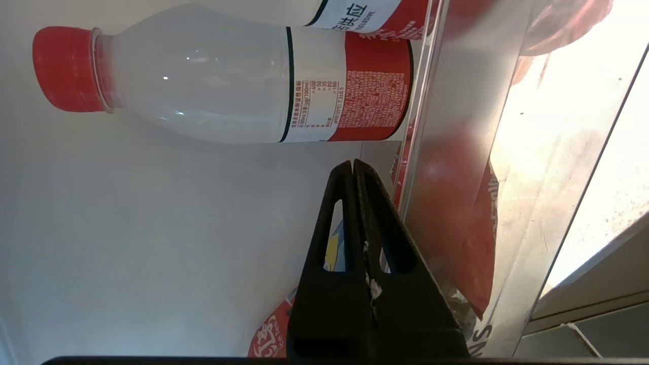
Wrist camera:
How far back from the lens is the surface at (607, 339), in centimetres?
56.3 cm

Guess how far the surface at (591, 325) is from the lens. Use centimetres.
58.5 cm

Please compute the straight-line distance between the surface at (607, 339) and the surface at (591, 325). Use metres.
0.029 m

